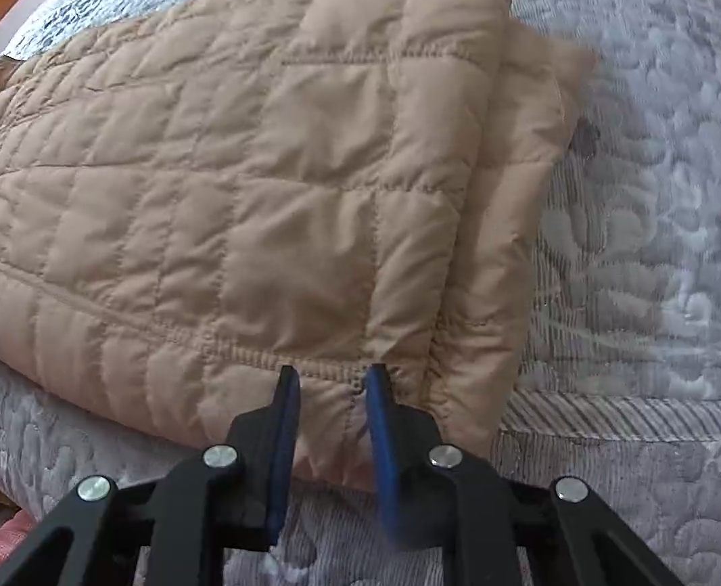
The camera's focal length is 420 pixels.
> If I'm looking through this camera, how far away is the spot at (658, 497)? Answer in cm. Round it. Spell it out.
eleven centimetres
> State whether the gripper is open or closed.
Open
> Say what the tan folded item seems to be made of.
It seems to be made of quilted, padded synthetic fabric.
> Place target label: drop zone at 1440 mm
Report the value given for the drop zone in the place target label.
1440 mm
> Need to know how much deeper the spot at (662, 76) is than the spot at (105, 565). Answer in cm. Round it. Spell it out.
eleven centimetres
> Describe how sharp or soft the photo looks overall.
Slightly soft and blurry
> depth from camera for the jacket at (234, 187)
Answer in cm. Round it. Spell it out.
fifteen centimetres
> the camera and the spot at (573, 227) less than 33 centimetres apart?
yep
